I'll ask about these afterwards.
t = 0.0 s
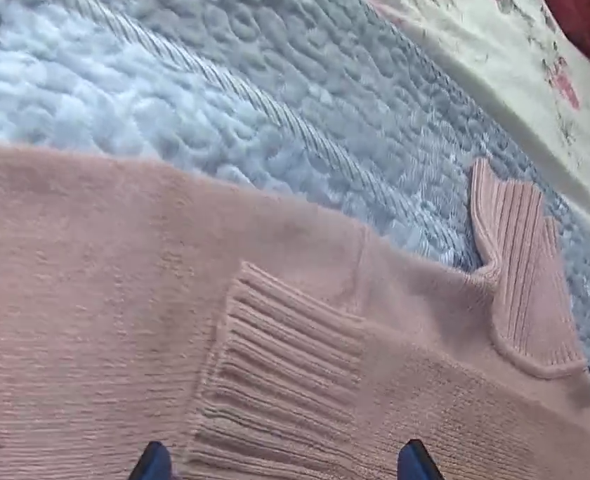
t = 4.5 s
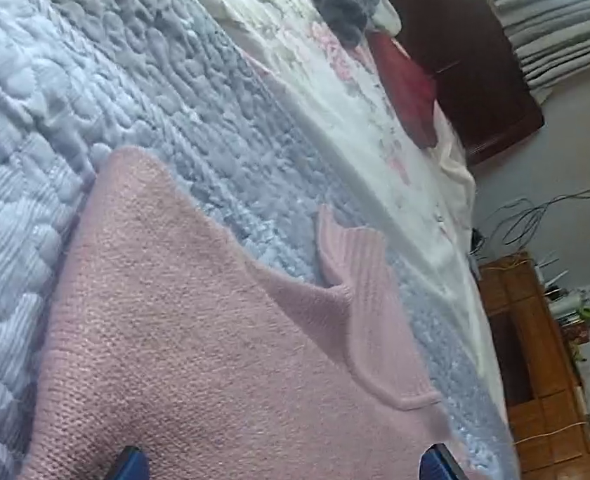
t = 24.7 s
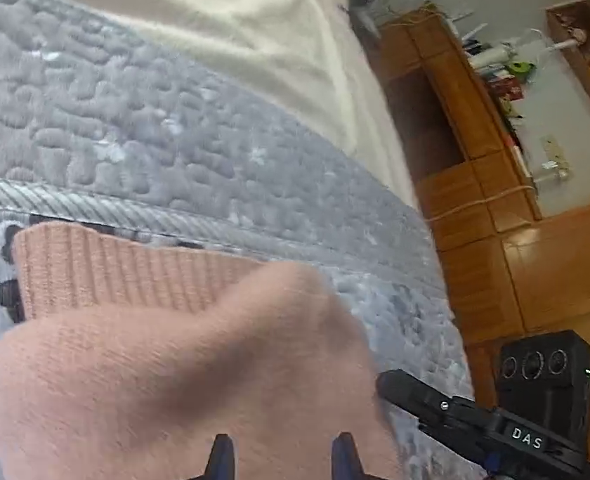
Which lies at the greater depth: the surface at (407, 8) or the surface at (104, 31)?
The surface at (407, 8).
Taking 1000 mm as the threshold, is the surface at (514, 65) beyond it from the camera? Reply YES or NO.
YES.
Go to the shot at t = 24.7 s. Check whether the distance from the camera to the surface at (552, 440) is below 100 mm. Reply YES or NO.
NO.
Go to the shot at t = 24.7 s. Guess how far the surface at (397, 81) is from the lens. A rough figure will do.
About 1953 mm.
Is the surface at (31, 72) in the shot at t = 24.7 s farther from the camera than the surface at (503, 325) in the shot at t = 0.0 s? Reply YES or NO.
NO.
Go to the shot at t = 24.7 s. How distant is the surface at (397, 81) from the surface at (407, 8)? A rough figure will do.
About 431 mm.
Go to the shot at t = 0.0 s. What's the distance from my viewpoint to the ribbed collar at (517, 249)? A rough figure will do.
About 335 mm.
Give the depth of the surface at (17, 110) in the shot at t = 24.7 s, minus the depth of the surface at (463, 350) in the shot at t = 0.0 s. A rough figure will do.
-63 mm.
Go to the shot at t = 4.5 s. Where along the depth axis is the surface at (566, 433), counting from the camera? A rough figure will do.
About 1428 mm.
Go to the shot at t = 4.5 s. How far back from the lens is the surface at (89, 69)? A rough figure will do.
About 200 mm.
